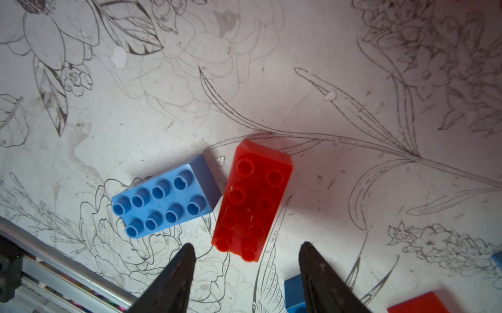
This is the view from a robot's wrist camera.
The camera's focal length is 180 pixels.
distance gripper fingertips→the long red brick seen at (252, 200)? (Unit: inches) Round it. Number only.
1

